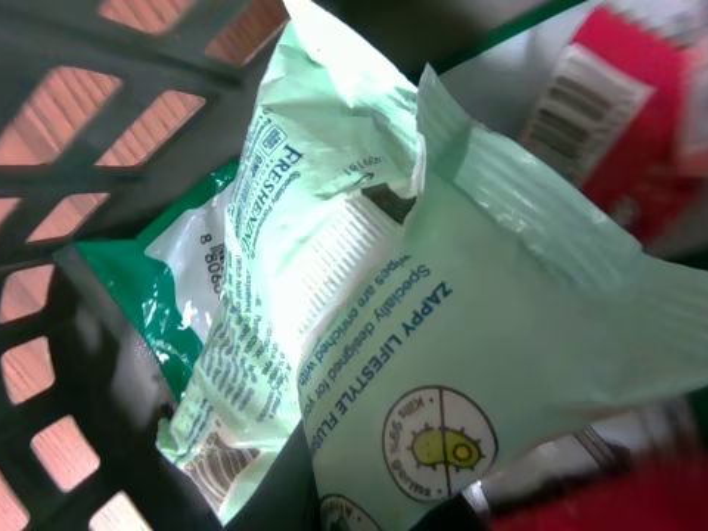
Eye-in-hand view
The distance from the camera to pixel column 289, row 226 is 4 inches.
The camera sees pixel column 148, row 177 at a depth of 5 inches.
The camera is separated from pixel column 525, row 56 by 4 inches.
